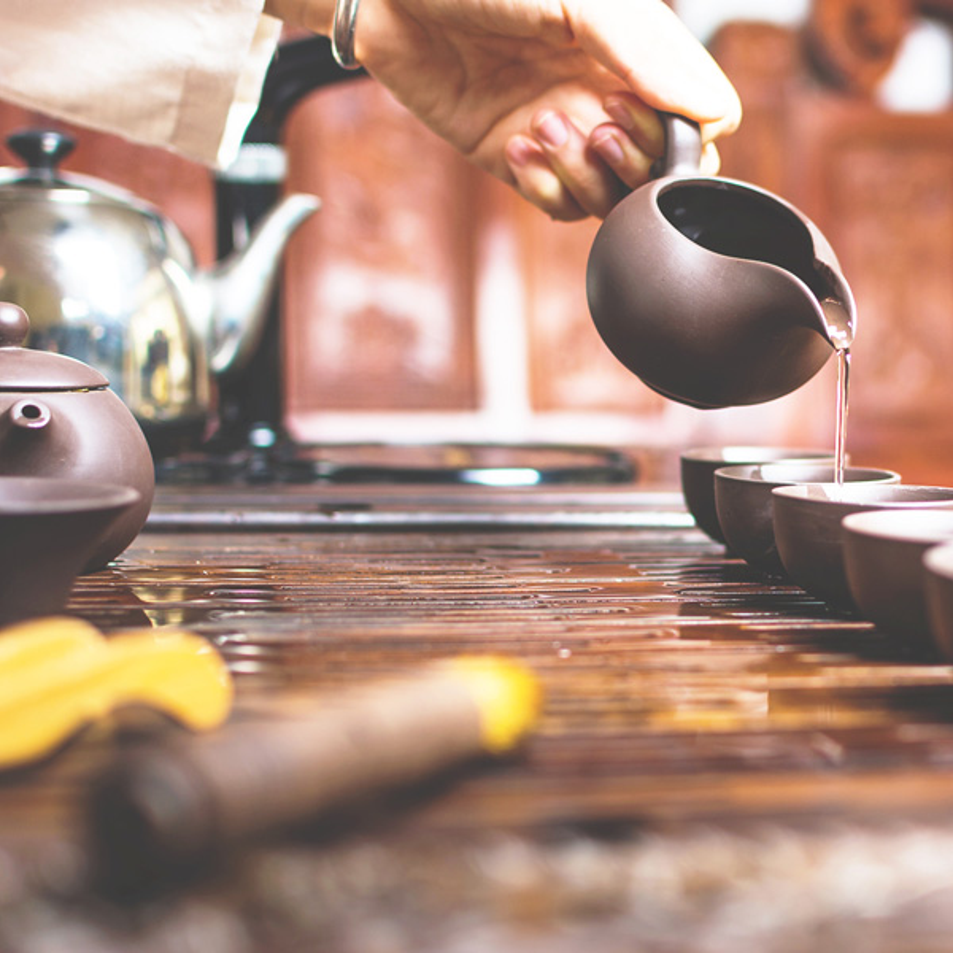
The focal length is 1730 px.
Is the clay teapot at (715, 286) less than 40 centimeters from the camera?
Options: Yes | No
No
